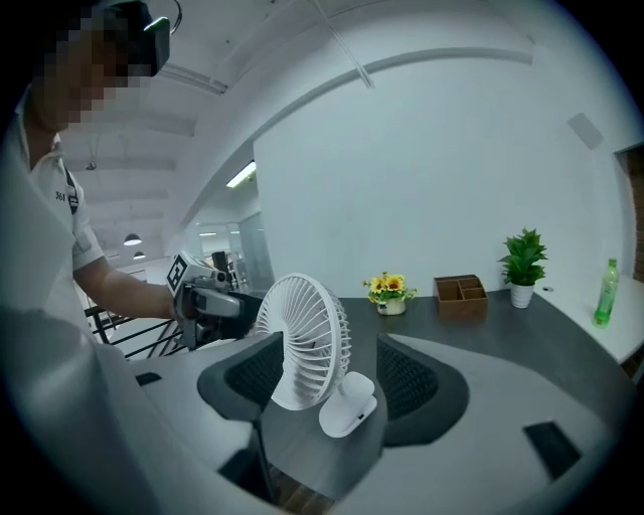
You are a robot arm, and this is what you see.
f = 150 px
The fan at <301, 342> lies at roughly 13.5 cm from the camera.
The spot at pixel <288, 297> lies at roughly 13.7 cm from the camera.
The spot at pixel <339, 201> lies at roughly 81.4 cm from the camera.
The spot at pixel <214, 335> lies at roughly 20.7 cm from the camera.
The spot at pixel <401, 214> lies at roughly 67.3 cm from the camera.
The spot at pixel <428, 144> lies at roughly 54.0 cm from the camera.
